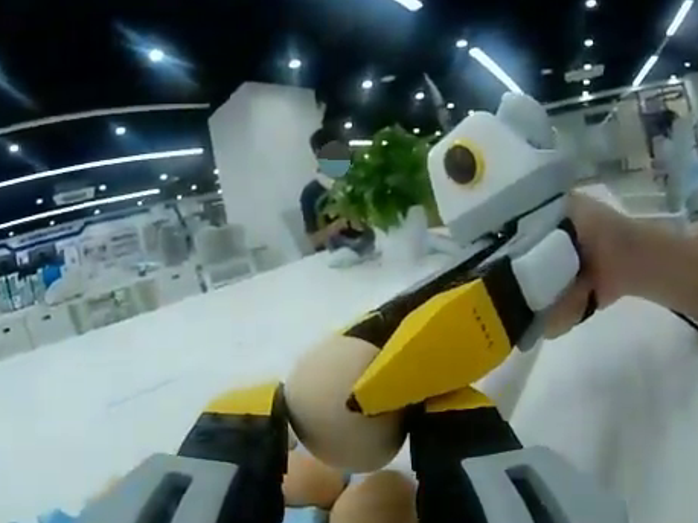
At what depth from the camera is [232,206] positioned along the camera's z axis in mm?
3815

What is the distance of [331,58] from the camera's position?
3.38 meters

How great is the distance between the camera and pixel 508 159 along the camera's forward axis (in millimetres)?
153

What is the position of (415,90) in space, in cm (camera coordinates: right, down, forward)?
(108.0, -269.2, 455.5)

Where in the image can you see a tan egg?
(328,412)

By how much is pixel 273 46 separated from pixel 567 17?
3977 millimetres

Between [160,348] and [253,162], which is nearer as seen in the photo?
[160,348]

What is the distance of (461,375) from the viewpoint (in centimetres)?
8.8

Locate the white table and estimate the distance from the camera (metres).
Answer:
(99, 394), 0.332 metres

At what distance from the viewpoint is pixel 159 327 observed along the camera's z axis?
2.173ft

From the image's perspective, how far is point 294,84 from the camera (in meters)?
3.60

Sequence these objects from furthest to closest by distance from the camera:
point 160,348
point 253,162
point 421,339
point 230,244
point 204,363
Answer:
point 253,162 → point 230,244 → point 160,348 → point 204,363 → point 421,339

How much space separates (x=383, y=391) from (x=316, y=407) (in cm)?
2.4

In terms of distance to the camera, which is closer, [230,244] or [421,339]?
[421,339]

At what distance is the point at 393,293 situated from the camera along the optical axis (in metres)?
0.56

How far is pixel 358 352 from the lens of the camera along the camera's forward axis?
0.10 meters

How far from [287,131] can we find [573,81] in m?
5.14

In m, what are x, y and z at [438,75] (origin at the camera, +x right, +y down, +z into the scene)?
(1.357, -2.732, 4.103)

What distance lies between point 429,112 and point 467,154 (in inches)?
203.37

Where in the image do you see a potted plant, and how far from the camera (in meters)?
(381, 188), 0.738 meters
